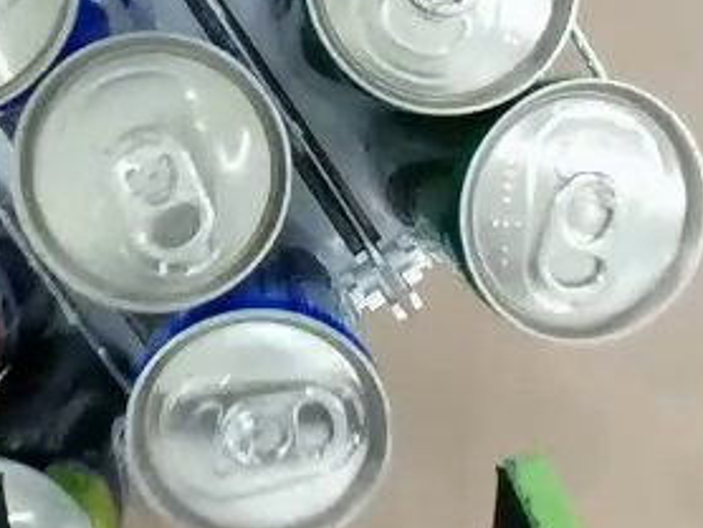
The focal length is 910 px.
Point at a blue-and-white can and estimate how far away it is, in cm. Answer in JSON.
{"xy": [259, 418], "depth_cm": 17.2}
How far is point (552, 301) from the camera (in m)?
0.173
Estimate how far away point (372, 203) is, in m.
0.305
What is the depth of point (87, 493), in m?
0.200
